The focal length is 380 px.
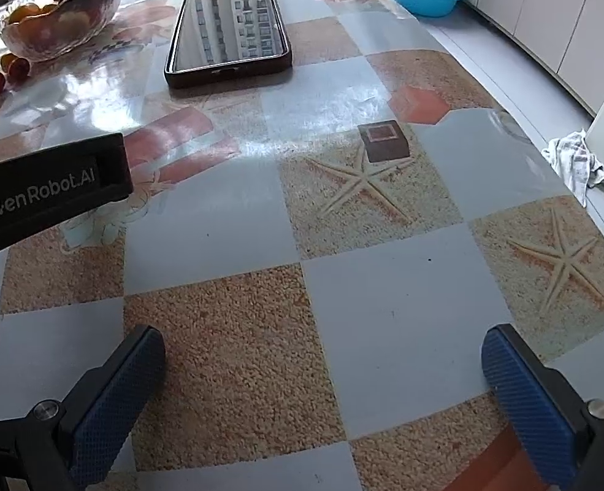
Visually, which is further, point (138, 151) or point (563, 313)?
point (138, 151)

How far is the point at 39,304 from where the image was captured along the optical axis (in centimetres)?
12.4

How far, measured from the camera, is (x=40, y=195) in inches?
3.34

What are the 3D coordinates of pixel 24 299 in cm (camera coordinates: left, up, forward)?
(11.5, -2.4, 12.5)

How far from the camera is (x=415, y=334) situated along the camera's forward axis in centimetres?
11.6

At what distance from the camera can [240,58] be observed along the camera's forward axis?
0.639 ft

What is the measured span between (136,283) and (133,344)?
3.7 cm

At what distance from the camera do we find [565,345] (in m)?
0.105

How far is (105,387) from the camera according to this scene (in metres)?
0.078

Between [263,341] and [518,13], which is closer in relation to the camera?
[263,341]

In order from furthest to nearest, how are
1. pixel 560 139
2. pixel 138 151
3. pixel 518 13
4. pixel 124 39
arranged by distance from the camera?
pixel 518 13, pixel 560 139, pixel 124 39, pixel 138 151

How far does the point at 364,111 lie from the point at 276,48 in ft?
0.232

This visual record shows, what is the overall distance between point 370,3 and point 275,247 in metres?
0.230

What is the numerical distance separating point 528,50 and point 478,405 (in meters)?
1.572

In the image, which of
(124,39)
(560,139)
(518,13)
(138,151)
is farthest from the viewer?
(518,13)

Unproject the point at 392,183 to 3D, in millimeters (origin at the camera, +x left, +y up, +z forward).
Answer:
(-37, 25, 150)

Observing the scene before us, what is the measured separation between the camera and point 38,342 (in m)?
0.116

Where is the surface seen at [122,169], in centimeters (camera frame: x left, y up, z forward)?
(5.5, 2.2, 10.5)

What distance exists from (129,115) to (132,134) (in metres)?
0.020

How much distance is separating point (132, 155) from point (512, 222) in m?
0.174

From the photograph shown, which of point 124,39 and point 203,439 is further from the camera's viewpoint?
point 124,39

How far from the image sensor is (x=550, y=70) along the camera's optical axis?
3.547 feet

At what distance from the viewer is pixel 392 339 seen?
11.6 centimetres
